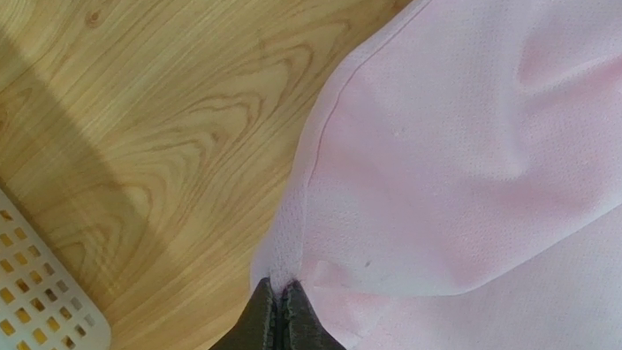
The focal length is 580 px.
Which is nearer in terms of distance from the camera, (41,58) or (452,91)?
(452,91)

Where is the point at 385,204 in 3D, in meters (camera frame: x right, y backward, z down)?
(0.029, -0.229, 0.012)

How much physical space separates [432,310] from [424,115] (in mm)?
90

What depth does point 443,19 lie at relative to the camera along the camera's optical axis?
214 mm

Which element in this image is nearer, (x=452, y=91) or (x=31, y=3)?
(x=452, y=91)

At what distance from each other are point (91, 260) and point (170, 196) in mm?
58

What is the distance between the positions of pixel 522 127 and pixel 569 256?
0.200 feet

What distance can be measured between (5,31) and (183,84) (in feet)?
0.29

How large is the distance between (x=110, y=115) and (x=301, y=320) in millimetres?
184

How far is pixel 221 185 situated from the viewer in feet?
0.85

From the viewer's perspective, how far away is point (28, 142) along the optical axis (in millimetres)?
273

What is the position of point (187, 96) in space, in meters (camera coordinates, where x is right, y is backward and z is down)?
(-0.054, -0.253, -0.034)

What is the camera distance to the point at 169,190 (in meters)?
0.27

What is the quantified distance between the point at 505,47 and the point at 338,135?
0.07 m

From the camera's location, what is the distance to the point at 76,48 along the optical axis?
25.7 cm

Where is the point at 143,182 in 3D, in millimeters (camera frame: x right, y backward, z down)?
(-79, -267, 4)

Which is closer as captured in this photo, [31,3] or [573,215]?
[573,215]

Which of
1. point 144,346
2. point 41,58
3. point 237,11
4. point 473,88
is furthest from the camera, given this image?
point 144,346

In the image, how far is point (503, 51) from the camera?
0.21 meters

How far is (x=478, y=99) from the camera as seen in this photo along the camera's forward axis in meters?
0.22

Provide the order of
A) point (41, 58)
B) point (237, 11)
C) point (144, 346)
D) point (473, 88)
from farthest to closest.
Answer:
1. point (144, 346)
2. point (41, 58)
3. point (237, 11)
4. point (473, 88)

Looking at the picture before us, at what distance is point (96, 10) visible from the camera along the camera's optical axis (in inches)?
9.87

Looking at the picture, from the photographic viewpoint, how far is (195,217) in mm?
267
